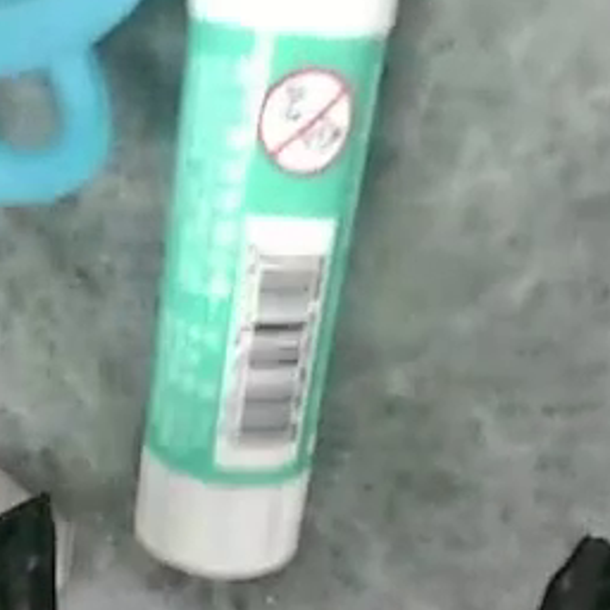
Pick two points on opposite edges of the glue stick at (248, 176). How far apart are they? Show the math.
Actual span ≈ 2.1 cm
Opposite edges: (174, 165), (357, 193)
Span in pixels = sqrt((357 - 174)^2 + (193 - 165)^2) = 185 px
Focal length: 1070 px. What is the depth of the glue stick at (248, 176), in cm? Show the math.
Depth = focal length * actual span / span in pixels = 1070 * 2.1 / 185 = 12.1 cm
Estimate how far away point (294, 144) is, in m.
0.11
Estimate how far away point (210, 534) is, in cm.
13.0
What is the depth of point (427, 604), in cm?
14.9
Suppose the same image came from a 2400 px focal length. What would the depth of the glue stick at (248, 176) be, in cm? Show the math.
Depth = focal length * actual span / span in pixels = 2400 * 2.1 / 185 = 27.2 cm
